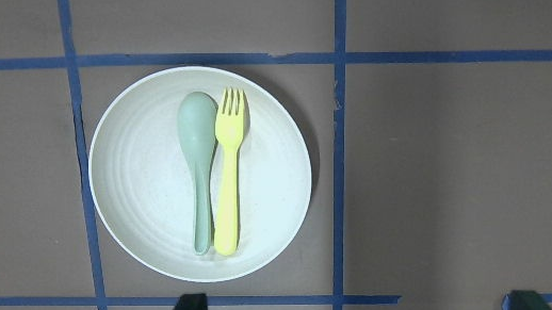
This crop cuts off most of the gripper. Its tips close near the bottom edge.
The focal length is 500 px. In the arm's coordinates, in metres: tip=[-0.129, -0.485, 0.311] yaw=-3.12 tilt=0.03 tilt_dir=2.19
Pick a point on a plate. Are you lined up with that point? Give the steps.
Plate: pixel (143, 181)
Where the gripper would land: (335, 150)
Offset right in the image ≈ -0.182 m
Offset up in the image ≈ -0.026 m
Image right, in the arm's axes = (cos(yaw), sin(yaw)) = (cos(-3.12), sin(-3.12)) = (-1.000, -0.022)
Image up, in the arm's axes = (-sin(yaw), cos(yaw)) = (0.022, -1.000)
Move = offset right · image right + offset up · image up = -0.182 · (-1.000, -0.022) + (-0.026) · (0.022, -1.000) = (0.181, 0.030) m
Goal = tip + move = (-0.129, -0.485) + (0.181, 0.030) = (0.052, -0.455) m
Distance to move = √(0.181² + 0.030²) = 0.183 m
Lined up (within 0.02 m)? 0.183 ≥ 0.02, so no
